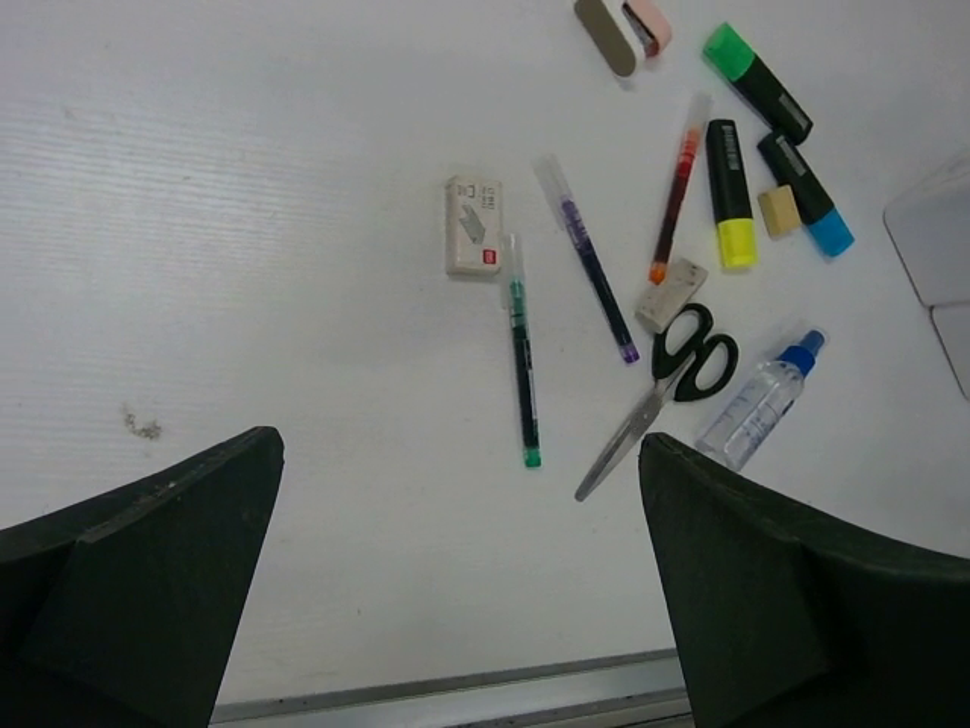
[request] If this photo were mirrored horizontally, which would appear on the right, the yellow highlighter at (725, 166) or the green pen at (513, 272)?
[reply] the green pen
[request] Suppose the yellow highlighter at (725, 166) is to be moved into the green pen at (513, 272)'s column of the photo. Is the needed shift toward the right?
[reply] no
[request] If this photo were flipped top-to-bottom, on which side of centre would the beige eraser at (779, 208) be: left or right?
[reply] right
